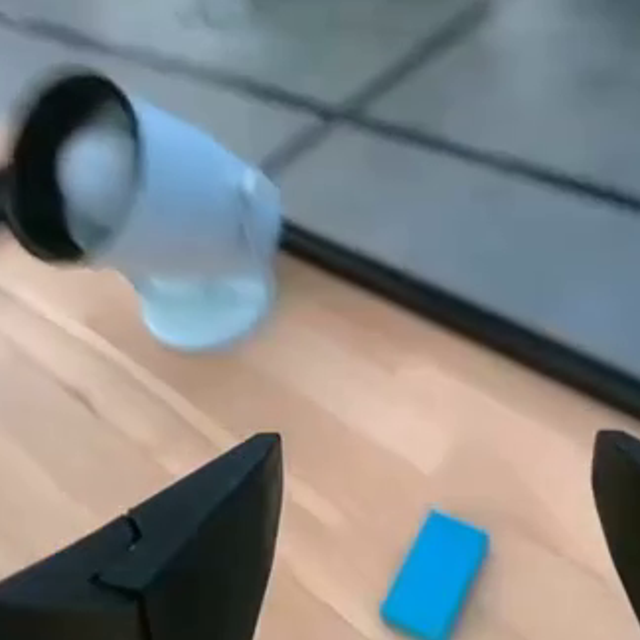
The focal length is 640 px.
Q1. What is the distance between the camera and the blue block at x=437, y=573?
A1. 327 millimeters

Q2. I'd like to know the width of the blue block at x=437, y=573.
A2. 35 millimeters

Q3. Longest visible extent of the blue block at x=437, y=573?
A3. 63 millimeters

